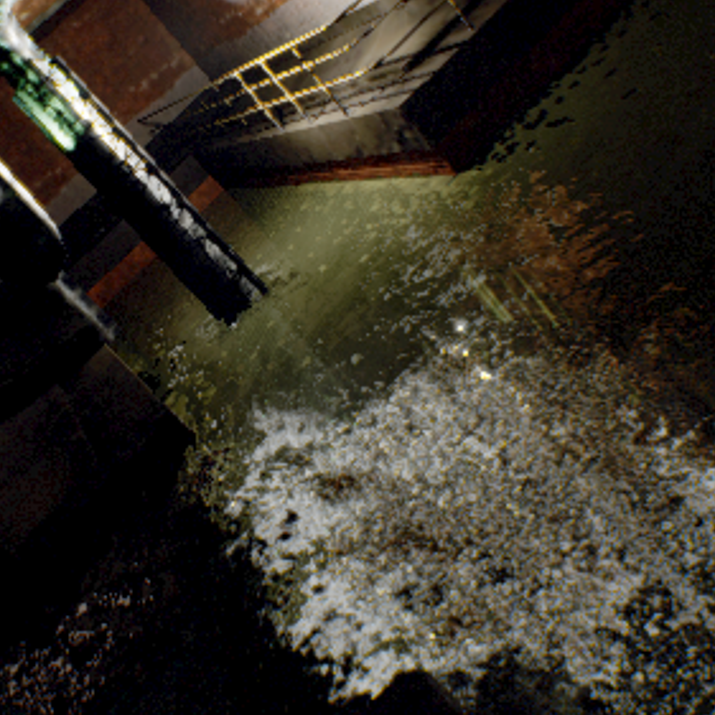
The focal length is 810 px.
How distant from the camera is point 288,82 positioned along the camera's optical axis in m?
15.9

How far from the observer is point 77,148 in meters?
10.4

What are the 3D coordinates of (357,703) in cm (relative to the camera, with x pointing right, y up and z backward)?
(-4, -149, -384)

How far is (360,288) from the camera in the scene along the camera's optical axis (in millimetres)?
17948

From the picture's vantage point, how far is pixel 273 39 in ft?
54.2

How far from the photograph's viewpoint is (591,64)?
34.8 ft

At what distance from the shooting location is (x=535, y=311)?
1253 cm

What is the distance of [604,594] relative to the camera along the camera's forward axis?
33.3 ft

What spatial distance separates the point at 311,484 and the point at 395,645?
10.8 metres

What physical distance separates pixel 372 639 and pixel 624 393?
27.2ft

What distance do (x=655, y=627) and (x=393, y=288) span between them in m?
8.27

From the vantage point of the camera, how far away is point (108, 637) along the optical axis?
5553mm

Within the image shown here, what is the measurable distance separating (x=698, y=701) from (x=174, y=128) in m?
17.1

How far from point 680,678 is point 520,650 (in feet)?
5.16

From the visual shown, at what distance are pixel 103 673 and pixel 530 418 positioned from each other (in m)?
8.25

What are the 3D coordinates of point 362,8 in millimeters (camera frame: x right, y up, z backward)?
(59, 5803, -13225)

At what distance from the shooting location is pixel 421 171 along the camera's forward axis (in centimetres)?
1138

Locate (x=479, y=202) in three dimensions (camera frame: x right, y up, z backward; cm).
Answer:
(150, 208, -1100)
